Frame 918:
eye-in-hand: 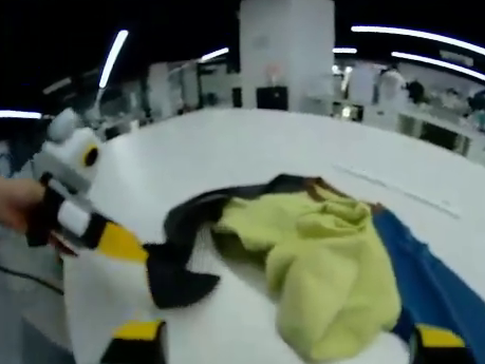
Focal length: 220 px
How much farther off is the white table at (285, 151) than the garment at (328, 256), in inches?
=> 16.5
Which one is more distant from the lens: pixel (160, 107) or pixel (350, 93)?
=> pixel (160, 107)
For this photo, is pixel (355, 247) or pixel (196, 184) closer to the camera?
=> pixel (355, 247)
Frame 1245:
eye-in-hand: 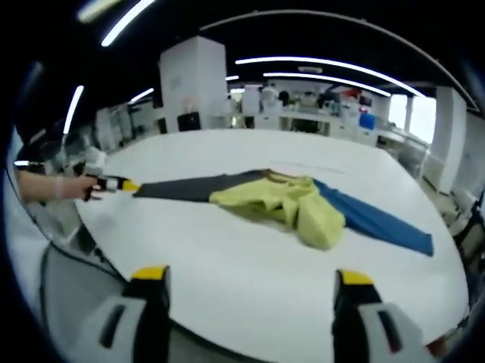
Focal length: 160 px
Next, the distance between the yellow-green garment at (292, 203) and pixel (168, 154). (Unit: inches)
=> 29.5
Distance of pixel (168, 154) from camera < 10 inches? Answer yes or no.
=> no
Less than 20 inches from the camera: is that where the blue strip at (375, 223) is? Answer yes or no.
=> yes
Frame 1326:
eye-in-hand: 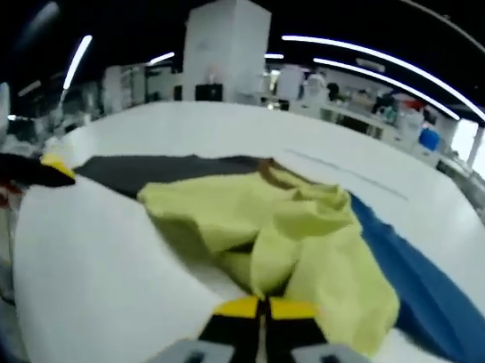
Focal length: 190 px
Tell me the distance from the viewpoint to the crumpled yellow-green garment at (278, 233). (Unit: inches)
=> 5.7
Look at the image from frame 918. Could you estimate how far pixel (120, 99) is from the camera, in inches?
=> 192.7
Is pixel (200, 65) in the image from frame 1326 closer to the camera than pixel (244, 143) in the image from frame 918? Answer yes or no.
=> no
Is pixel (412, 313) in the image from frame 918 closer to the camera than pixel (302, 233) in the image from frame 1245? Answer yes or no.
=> yes
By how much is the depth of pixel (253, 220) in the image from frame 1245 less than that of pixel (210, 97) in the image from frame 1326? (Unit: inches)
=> 80.5
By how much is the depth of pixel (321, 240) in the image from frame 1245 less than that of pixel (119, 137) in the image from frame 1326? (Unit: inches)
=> 11.4
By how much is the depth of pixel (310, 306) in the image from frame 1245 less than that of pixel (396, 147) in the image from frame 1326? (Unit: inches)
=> 56.6
